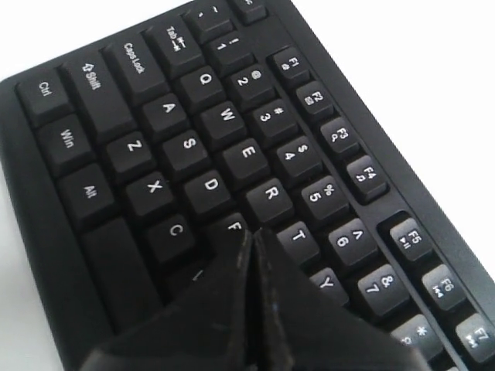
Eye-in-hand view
the keyboard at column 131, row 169 side-to-side offset from the jaws = left: 0.045 metres
the keyboard distance along gripper axis = 0.036 metres
